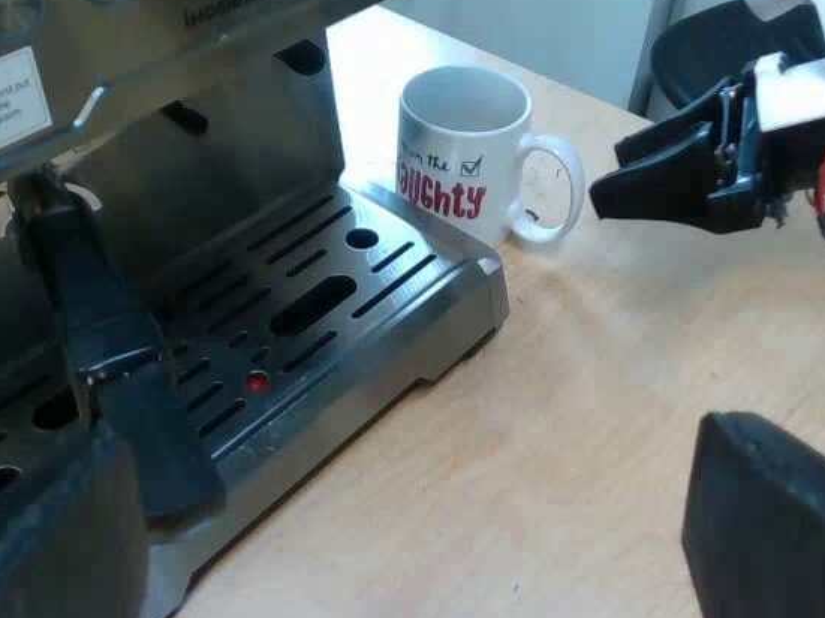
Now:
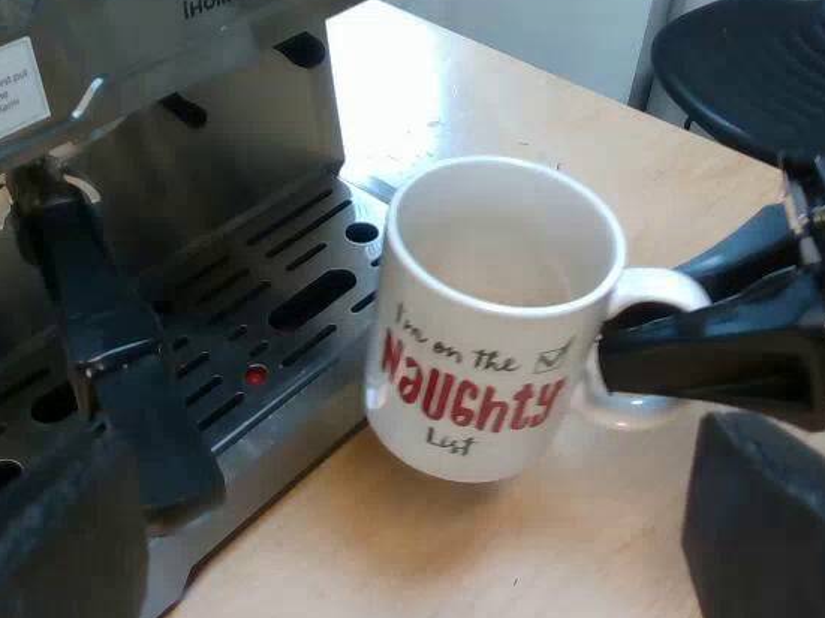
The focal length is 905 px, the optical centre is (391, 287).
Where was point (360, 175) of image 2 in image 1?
[360, 181]
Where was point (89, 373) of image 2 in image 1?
[90, 381]
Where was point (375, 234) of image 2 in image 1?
[375, 240]
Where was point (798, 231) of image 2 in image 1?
moved
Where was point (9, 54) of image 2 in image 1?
[11, 64]
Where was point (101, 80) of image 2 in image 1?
[102, 89]
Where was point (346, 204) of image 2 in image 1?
[346, 210]
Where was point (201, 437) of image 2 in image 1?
[201, 444]
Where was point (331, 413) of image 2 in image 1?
[333, 419]
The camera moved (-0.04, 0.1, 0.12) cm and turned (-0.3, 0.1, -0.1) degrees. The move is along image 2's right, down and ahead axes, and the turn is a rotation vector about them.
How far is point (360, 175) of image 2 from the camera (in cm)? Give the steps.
Same point in image 1: (360, 181)
Lens distortion: small
Corrected for the turn = (360, 181) rotated by (0.3, -0.1, 0.1) degrees = (359, 176)
Disparity in x = 359 - 360 = -1 px, too small to triangulate
Estimated depth: about 54.8 cm
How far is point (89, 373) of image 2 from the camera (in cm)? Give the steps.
Same point in image 1: (90, 381)
Lens distortion: small
Corrected for the turn = (90, 381) rotated by (0.3, -0.1, 0.1) degrees = (88, 376)
Disparity in y = 376 - 373 = 3 px, too small to triangulate
Estimated depth: about 23.6 cm
